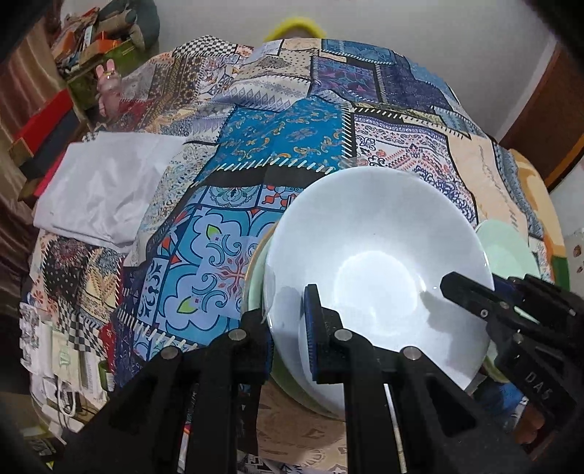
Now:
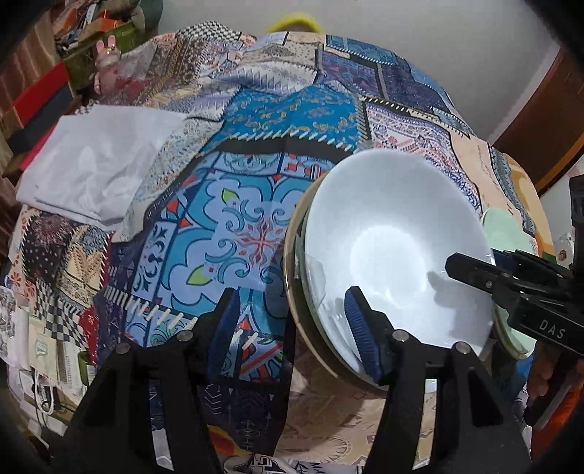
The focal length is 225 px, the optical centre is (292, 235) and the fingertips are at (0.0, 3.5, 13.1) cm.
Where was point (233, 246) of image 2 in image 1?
[214, 279]
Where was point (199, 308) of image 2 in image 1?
[187, 332]
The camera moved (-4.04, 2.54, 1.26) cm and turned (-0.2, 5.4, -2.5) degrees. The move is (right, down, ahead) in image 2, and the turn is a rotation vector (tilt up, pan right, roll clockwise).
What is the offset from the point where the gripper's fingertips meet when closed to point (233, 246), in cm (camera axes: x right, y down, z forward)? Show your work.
In image 1: (214, 279)
Lens distortion: too large to triangulate
Depth ~ 15.6 cm
Right of the camera = (x - centre x) * depth / focal length = (233 - 292) * 15.6 / 225 = -4.1 cm
Down from the camera = (y - centre y) * depth / focal length = (246 - 235) * 15.6 / 225 = 0.8 cm
From the fingertips = (right, down, depth) - fingertips = (-4.1, 0.8, 15.6) - (0.0, 3.5, 13.1) = (-4.1, -2.7, 2.5) cm
Would the fingertips close on that exact spot? no
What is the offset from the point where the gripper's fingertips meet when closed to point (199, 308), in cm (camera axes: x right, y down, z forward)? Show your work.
In image 1: (187, 332)
Lens distortion: too large to triangulate
Depth ~ 13.1 cm
Right of the camera ~ -6.1 cm
Down from the camera ~ 4.7 cm
From the fingertips = (right, down, depth) - fingertips = (-6.1, 4.7, 13.1) - (0.0, 3.5, 13.1) = (-6.1, 1.2, 0.0) cm
Would the fingertips close on that exact spot? no
